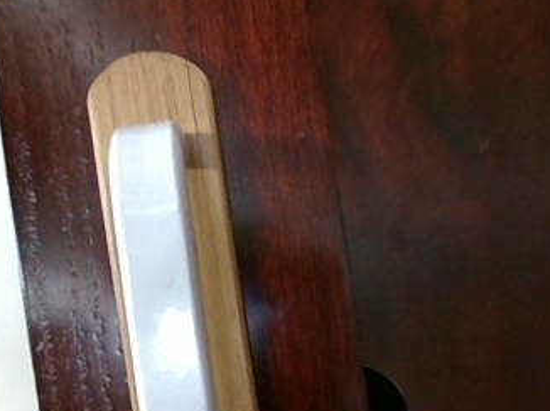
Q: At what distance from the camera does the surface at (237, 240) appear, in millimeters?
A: 159 mm
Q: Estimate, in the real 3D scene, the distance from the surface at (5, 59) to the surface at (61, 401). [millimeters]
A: 85 mm
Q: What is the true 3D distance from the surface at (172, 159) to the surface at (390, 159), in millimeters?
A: 112 mm
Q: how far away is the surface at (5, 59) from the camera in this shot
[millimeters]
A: 161 mm
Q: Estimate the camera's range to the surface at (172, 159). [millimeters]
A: 130 mm
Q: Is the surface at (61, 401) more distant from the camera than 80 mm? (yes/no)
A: yes
